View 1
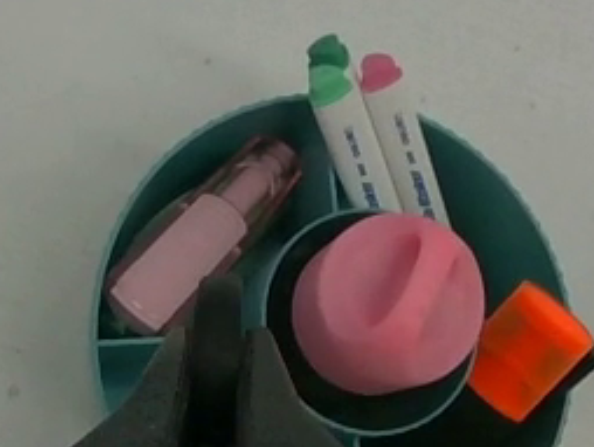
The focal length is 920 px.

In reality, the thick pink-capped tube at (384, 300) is 46 millimetres wide.
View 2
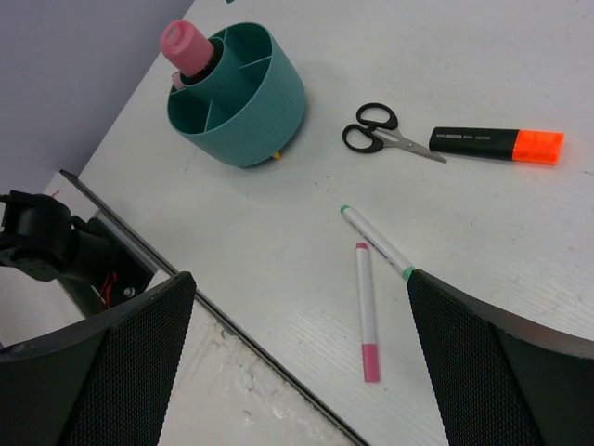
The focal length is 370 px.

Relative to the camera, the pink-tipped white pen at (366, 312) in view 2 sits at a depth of 323 millimetres.
